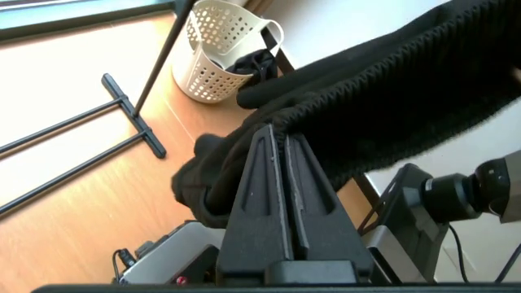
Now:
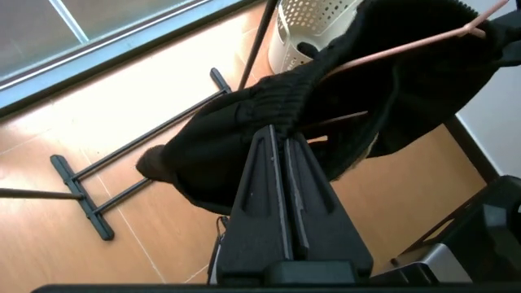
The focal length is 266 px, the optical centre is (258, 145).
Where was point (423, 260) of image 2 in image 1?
[372, 244]
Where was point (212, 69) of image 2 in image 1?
[105, 75]
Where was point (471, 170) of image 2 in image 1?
[353, 181]
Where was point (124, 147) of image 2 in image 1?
out of view
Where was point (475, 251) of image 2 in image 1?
[405, 228]
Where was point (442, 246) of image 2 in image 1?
[383, 227]
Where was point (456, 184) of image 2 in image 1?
[344, 193]
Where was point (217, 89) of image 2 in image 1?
[111, 98]
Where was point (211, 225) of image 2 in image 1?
[102, 264]
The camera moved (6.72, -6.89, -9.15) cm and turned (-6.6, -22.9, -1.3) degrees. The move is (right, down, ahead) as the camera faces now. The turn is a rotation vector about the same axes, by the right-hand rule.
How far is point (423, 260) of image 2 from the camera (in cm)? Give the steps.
In image 1: (372, 244)
Lens distortion: small
Corrected for the turn = (372, 244) rotated by (6.6, 22.9, 1.3) degrees = (521, 239)
Shift in x = 521 - 423 = 98 px
Pixels from centre = 521 - 258 = 263 px
Depth = (focal length * move right - pixels from centre * move ahead) / shift = (266 * 6.72 - 263 * (-9.15)) / 98 = (1787.52 - (-2406.45)) / 98 = 4193.97 / 98 = 42.8 cm
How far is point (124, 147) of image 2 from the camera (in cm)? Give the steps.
In image 1: out of view, so can't triangulate
Depth ~ 118.0 cm
